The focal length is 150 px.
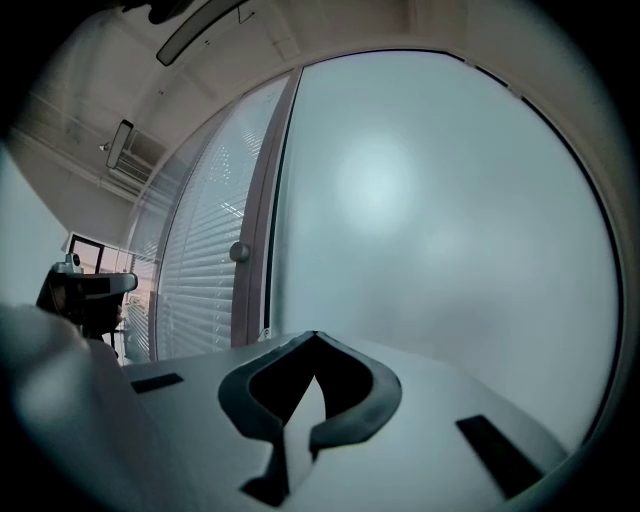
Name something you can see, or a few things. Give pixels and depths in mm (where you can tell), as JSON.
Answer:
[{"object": "knob", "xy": [240, 252], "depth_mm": 212}, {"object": "glass door", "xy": [451, 220]}, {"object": "post", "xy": [259, 231], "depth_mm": 221}, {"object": "blinds", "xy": [195, 269], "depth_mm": 282}]

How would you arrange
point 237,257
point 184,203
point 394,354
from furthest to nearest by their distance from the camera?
1. point 184,203
2. point 237,257
3. point 394,354

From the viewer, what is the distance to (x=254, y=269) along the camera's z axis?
0.207 metres

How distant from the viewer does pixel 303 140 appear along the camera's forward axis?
28.5cm

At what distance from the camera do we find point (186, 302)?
0.890 feet

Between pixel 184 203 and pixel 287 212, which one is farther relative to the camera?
pixel 184 203

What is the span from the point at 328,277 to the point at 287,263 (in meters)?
0.066

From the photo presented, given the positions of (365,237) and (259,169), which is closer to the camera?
(365,237)

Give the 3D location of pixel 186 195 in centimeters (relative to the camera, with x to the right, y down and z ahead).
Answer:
(-45.9, -21.1, 40.4)

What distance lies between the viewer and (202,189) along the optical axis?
14.42 inches

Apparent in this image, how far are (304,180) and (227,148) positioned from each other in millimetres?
375

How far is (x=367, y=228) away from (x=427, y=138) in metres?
0.218

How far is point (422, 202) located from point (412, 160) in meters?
0.082

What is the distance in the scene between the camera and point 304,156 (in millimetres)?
270

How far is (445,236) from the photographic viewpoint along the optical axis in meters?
0.161

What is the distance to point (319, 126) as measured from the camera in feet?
0.936

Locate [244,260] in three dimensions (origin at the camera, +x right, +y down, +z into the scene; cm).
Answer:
(-11.3, 0.6, 21.6)

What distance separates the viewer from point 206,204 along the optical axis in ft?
1.083
